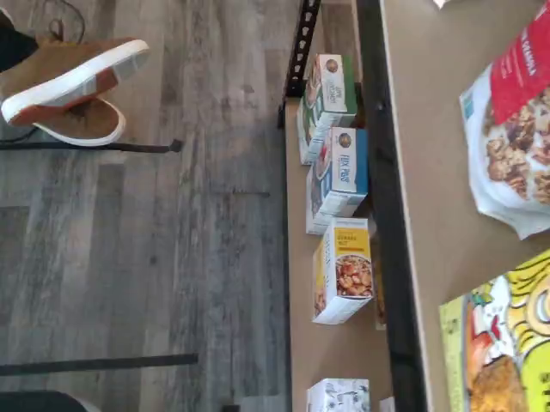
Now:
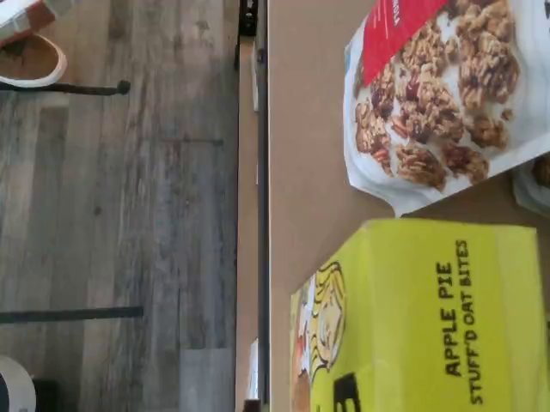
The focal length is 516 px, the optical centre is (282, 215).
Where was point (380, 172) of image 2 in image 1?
[514, 196]
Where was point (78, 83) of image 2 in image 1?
[135, 142]
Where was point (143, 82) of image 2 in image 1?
[194, 141]
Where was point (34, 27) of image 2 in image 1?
[98, 91]
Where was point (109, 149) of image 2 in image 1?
[163, 202]
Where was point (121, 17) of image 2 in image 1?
[173, 82]
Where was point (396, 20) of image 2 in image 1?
[532, 71]
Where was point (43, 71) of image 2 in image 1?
[104, 131]
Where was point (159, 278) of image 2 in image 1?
[212, 325]
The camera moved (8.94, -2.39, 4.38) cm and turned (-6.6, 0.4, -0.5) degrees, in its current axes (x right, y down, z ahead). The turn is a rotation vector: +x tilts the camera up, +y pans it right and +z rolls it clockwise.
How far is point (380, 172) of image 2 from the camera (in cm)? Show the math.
In image 1: (514, 196)
Lens distortion: small
With the camera's turn undone = (514, 196) rotated by (6.6, -0.4, 0.5) degrees = (513, 138)
Parallax in x = 513 - 380 = 133 px
Pixels from centre = 513 - 282 = 231 px
Depth = (focal length × move right - pixels from centre × move ahead) / parallax = (516 × 8.94 - 231 × 4.38) / 133 = (4613.04 - 1011.78) / 133 = 3601.26 / 133 = 27.1 cm
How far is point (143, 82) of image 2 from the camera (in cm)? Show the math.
In image 1: (194, 141)
Lens distortion: small
With the camera's turn undone = (194, 141) rotated by (6.6, -0.4, 0.5) degrees = (189, 78)
Parallax in x = 189 - 143 = 46 px
Pixels from centre = 189 - 282 = -93 px
Depth = (focal length × move right - pixels from centre × move ahead) / parallax = (516 × 8.94 - (-93) × 4.38) / 46 = (4613.04 - (-407.34)) / 46 = 5020.38 / 46 = 109.1 cm
